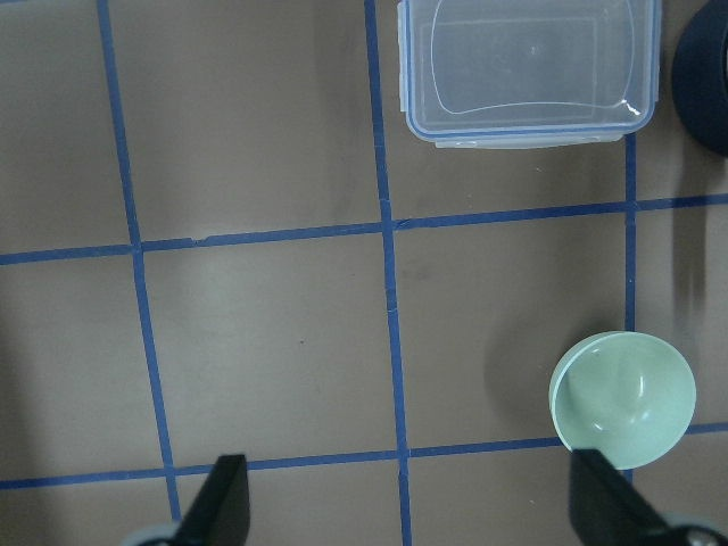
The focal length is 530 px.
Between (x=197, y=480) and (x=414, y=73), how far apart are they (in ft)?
1.502

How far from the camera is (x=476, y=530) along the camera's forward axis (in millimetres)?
572

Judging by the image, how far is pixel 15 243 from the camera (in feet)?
1.689

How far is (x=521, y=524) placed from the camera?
1.873ft

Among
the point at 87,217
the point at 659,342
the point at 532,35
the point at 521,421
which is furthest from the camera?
the point at 521,421

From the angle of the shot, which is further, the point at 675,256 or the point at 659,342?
the point at 675,256

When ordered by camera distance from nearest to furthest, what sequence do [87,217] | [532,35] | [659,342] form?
[532,35], [659,342], [87,217]

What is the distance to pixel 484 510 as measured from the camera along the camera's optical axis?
567 mm

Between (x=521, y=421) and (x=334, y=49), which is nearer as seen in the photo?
(x=334, y=49)

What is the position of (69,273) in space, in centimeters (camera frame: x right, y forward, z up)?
(-29.2, 52.0, -0.1)

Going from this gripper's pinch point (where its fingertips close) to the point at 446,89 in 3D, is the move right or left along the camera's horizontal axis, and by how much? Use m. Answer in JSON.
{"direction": "right", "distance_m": 0.052}

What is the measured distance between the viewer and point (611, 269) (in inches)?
20.64

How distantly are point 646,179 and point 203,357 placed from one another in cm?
47.1

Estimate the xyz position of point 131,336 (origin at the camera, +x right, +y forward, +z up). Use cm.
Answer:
(-23.6, 53.2, -6.3)

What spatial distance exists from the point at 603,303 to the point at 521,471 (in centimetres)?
19.7

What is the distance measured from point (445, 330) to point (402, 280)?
0.068 m

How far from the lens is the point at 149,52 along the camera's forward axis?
1.597 ft

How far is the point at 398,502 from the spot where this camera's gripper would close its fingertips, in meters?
0.447

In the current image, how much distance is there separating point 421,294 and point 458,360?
3.12 inches

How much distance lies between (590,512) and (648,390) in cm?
45.5

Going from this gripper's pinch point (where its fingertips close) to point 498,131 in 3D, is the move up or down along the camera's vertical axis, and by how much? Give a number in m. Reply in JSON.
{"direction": "up", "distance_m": 0.171}

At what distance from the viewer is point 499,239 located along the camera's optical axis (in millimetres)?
519

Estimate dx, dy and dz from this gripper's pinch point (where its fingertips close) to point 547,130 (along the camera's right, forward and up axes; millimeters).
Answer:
(134, 265, 173)

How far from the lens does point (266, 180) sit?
1.664 feet

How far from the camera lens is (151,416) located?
0.547 metres

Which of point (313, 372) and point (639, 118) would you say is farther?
point (313, 372)

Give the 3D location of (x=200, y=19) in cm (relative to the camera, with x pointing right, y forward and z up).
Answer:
(-15.1, 48.3, 23.1)
